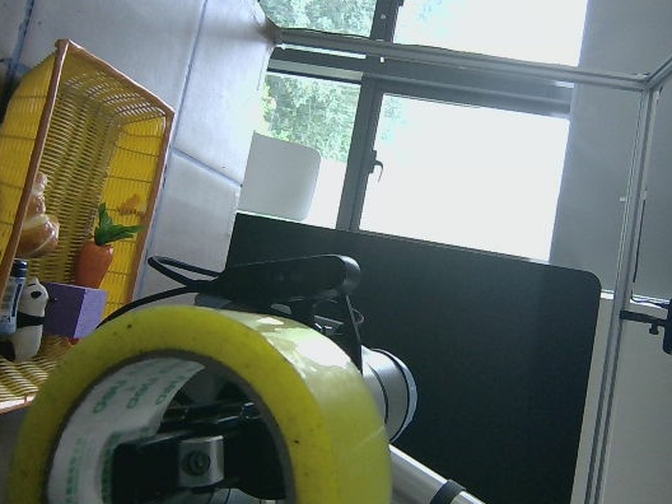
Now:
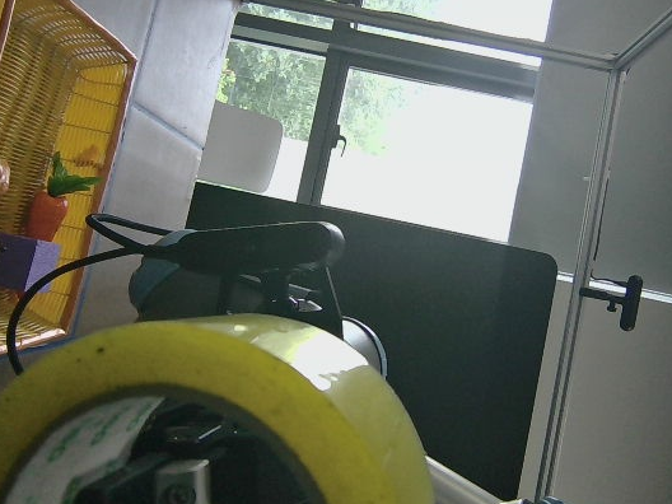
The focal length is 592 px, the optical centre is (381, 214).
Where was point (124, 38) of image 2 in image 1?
[162, 92]
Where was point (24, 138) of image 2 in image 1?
[72, 193]
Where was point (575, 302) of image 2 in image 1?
[616, 325]
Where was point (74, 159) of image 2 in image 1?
[118, 209]
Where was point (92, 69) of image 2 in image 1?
[133, 124]
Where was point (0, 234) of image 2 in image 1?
[51, 285]
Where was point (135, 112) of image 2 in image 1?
[175, 158]
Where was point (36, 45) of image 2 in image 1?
[81, 107]
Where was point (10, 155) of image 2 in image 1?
[59, 210]
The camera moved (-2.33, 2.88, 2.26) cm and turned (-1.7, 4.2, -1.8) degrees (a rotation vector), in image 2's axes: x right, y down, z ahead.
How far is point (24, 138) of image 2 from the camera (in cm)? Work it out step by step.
In image 1: (72, 193)
Lens distortion: small
Without the rotation = (72, 193) rotated by (1.7, -4.2, 1.8) degrees = (15, 163)
Shift in y = 163 - 138 = 25 px
Pixels from centre = 163 - 214 = -51 px
Depth = (focal length * move down - pixels from centre * move ahead) / shift = (592 * 2.88 - (-51) * 2.26) / 25 = (1704.96 - (-115.26)) / 25 = 1820.22 / 25 = 72.8 cm
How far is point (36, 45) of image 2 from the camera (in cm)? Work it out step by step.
In image 1: (81, 107)
Lens distortion: small
Without the rotation = (81, 107) rotated by (1.7, -4.2, 1.8) degrees = (26, 73)
Shift in y = 73 - 45 = 28 px
Pixels from centre = 73 - 214 = -141 px
Depth = (focal length * move down - pixels from centre * move ahead) / shift = (592 * 2.88 - (-141) * 2.26) / 28 = (1704.96 - (-318.66)) / 28 = 2023.62 / 28 = 72.3 cm
